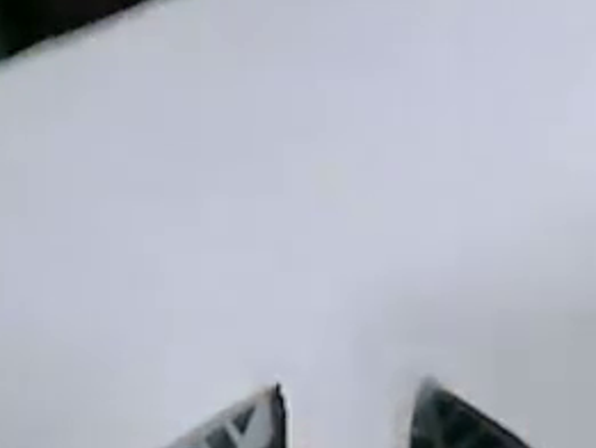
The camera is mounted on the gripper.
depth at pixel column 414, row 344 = 35 centimeters.
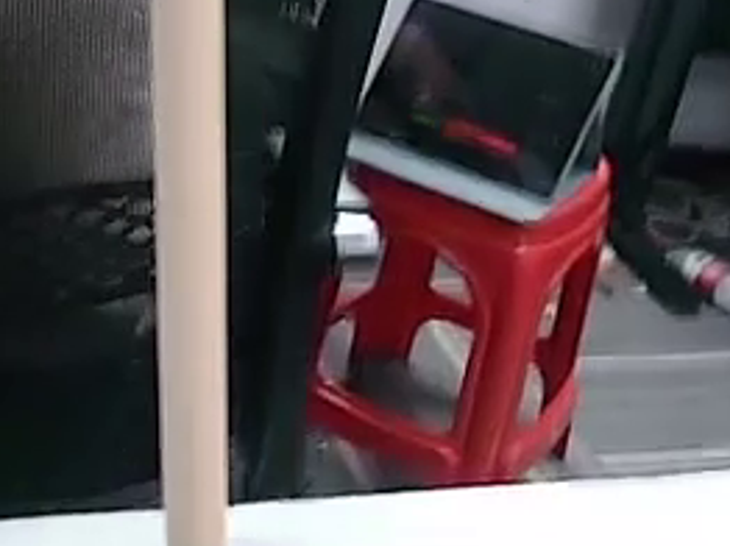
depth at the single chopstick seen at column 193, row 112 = 11 centimeters.
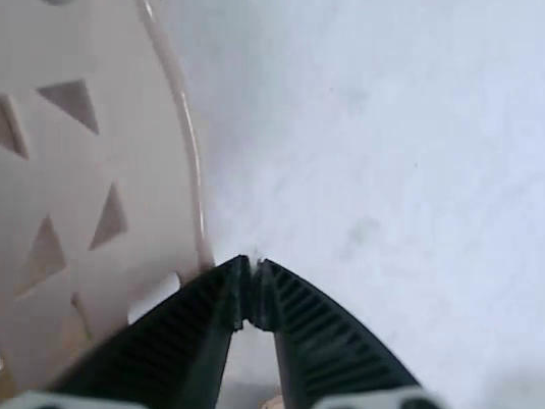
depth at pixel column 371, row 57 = 14 centimeters.
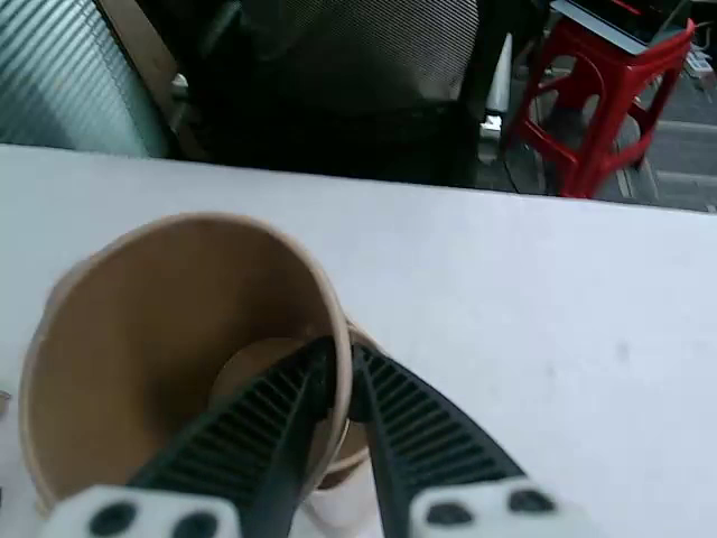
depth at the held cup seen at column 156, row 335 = 17 centimeters.
